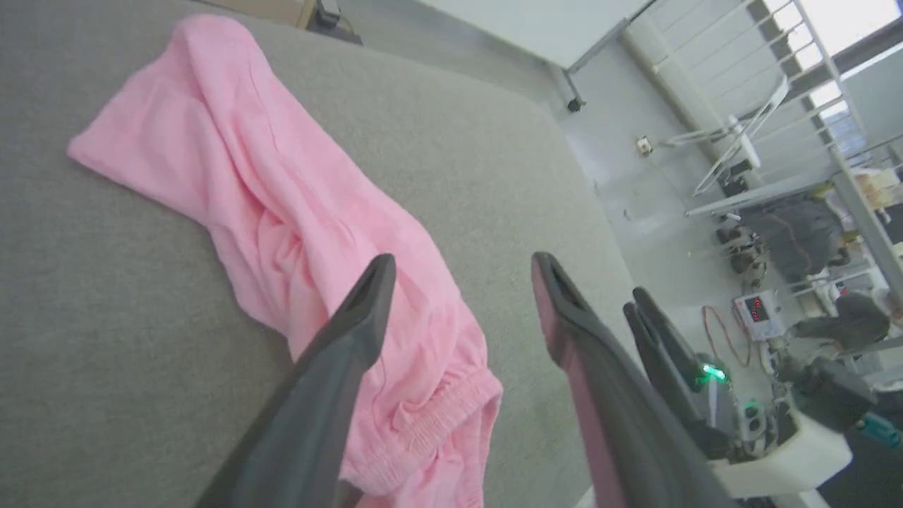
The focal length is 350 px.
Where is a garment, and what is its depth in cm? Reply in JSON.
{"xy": [283, 212], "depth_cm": 18.9}
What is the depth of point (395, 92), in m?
0.34
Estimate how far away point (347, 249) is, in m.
0.20
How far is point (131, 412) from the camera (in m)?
0.14
